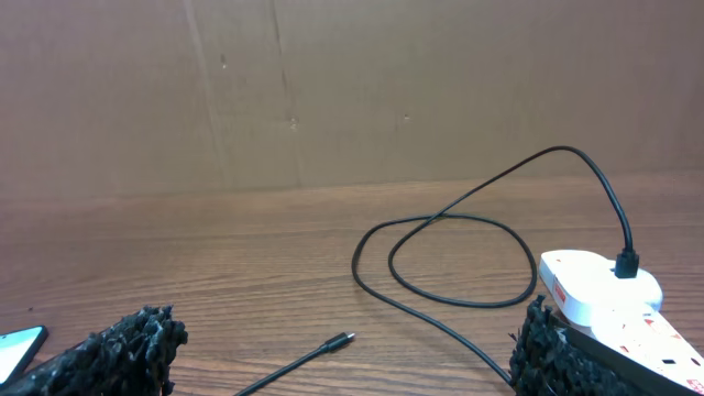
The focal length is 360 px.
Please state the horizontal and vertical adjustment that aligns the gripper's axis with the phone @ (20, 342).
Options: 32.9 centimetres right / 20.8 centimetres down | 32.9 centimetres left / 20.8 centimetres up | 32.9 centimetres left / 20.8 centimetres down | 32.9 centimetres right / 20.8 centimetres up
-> 32.9 centimetres left / 20.8 centimetres down
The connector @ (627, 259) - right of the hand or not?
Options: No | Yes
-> Yes
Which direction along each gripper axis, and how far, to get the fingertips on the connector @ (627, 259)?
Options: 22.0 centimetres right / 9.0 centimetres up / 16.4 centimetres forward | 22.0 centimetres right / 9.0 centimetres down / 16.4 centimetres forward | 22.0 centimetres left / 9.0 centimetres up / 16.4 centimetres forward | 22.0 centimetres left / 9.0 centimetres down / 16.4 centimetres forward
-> 22.0 centimetres right / 9.0 centimetres down / 16.4 centimetres forward
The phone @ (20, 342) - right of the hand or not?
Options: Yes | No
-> No
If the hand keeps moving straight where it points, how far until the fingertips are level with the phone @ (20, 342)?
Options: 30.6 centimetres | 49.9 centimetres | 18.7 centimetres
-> 18.7 centimetres
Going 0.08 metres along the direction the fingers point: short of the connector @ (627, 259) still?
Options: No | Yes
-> Yes
